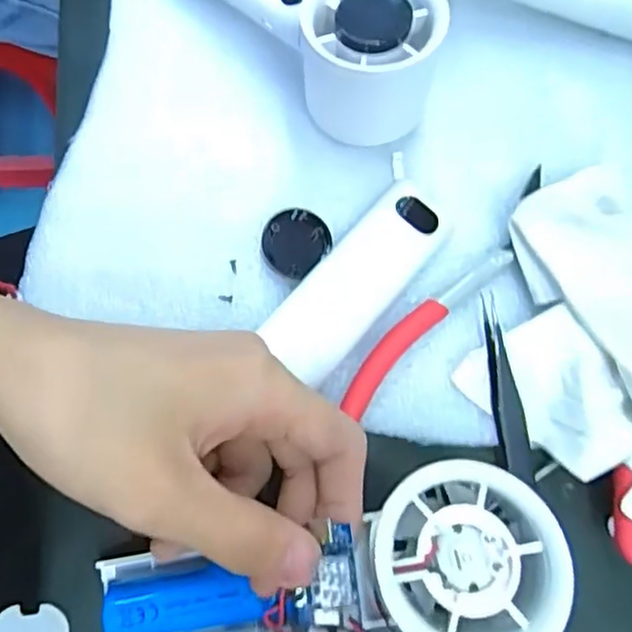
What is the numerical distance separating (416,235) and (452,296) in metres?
0.032

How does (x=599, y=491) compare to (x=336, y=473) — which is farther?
(x=599, y=491)

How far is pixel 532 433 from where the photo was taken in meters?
0.266

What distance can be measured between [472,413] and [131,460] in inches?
5.69

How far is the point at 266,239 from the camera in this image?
10.46 inches

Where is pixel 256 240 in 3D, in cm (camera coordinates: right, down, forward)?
(-2.6, -3.4, 26.6)

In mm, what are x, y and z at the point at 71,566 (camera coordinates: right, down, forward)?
(-95, 95, 248)

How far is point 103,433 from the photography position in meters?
0.181

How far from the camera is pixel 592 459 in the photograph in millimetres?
253

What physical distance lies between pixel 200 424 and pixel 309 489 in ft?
0.194

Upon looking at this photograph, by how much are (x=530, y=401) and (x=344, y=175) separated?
12.0 centimetres

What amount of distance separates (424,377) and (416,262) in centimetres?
4.8

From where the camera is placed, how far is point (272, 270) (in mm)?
267

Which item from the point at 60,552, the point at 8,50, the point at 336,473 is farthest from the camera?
the point at 8,50

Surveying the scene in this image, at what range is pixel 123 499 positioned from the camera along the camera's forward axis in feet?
0.597

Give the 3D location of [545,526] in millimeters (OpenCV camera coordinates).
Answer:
(69, 62, 208)

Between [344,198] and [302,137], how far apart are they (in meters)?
0.035

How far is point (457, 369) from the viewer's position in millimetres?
268

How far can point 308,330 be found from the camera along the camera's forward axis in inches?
10.01

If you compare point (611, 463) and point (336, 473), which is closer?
point (336, 473)

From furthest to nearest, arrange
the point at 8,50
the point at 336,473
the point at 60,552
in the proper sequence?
the point at 8,50 > the point at 60,552 > the point at 336,473

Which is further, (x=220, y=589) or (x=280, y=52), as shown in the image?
(x=280, y=52)

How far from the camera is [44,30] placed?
0.532m
